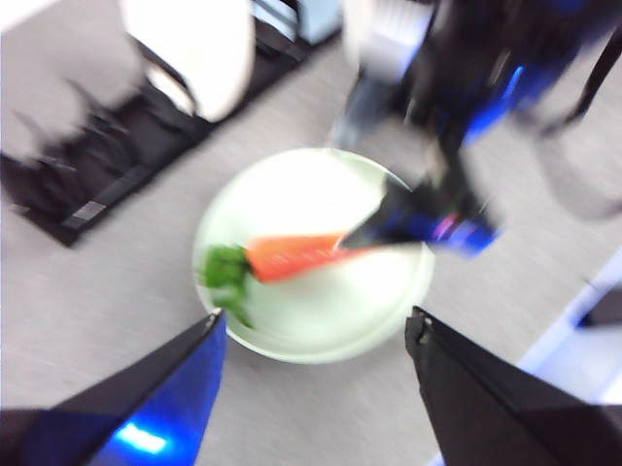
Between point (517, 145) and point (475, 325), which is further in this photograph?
point (517, 145)

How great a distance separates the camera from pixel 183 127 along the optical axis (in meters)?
0.459

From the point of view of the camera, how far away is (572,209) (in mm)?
389

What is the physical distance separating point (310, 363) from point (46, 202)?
0.933 ft

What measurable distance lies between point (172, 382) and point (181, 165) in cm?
40.4

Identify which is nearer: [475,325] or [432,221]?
[432,221]

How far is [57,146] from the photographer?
483 millimetres

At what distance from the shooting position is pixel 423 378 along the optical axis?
11.9cm

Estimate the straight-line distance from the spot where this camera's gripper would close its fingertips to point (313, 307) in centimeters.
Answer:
24.4

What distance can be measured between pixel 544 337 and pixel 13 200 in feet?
1.498

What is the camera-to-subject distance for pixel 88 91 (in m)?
0.538

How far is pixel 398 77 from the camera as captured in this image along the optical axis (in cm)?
26.3

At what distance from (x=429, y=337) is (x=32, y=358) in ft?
1.317

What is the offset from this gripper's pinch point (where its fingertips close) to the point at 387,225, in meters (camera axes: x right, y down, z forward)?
(0.041, -0.032, 0.129)

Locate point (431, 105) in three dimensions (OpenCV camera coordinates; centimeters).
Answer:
(6.9, -7.8, 26.9)

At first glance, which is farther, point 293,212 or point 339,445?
point 293,212

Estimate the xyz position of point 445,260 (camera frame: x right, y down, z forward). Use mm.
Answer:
(110, 23, 381)

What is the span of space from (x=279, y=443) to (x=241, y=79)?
31.1 cm

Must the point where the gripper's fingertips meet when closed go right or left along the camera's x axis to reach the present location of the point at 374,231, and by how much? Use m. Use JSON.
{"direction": "right", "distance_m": 0.035}

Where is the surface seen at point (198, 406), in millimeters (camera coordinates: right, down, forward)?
(-29, 42, 107)

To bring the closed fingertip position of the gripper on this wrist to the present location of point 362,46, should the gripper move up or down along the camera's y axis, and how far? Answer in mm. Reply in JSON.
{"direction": "up", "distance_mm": 134}

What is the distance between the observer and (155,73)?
47.0 cm

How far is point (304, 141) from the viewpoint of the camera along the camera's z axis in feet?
1.510

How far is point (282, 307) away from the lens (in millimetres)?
377

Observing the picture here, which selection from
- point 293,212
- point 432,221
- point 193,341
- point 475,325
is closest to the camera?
point 193,341

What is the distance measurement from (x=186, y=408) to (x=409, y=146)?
38.4cm

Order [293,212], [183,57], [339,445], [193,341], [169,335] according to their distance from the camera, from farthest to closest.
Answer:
[183,57]
[293,212]
[169,335]
[339,445]
[193,341]
